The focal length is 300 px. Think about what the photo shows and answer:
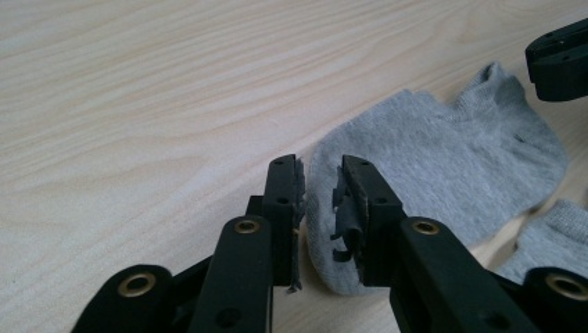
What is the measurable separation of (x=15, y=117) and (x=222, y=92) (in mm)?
93

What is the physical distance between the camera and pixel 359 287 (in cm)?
10.6

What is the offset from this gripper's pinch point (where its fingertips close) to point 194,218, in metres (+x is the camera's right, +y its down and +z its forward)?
(-0.050, 0.013, 0.008)

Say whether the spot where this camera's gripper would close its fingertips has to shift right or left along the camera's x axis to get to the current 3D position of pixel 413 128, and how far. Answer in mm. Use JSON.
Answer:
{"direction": "right", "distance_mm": 51}

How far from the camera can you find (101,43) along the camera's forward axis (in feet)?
0.55

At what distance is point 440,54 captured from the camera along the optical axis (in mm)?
205

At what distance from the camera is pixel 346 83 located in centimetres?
17.6

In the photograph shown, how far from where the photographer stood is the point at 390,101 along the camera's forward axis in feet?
0.52

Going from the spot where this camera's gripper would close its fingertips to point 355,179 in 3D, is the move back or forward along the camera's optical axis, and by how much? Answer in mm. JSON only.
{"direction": "back", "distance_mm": 24}

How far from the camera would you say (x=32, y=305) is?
9.9cm

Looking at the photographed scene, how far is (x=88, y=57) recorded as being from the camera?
16.0 cm

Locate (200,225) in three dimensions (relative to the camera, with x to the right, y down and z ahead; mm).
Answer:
(-38, 24, 121)

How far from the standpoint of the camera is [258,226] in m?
0.07

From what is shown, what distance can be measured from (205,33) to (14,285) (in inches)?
5.98

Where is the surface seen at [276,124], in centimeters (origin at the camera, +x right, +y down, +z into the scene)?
(-0.9, -2.2, 15.3)

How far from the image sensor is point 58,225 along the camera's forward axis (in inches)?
4.46

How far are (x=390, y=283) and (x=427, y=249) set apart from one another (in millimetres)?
19

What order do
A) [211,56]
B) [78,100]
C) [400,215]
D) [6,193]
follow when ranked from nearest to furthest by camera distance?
[400,215], [6,193], [78,100], [211,56]

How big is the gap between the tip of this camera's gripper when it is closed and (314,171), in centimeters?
1.4

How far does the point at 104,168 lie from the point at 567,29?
23.5 centimetres

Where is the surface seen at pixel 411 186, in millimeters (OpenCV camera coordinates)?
(51, 9, 132)

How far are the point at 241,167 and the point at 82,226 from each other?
2.59 inches

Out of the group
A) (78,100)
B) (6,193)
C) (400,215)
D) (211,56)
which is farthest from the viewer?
(211,56)

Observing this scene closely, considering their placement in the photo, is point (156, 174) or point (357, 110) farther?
point (357, 110)

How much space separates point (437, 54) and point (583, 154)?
10.3 centimetres

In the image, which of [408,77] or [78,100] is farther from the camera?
[408,77]

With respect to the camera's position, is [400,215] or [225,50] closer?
[400,215]
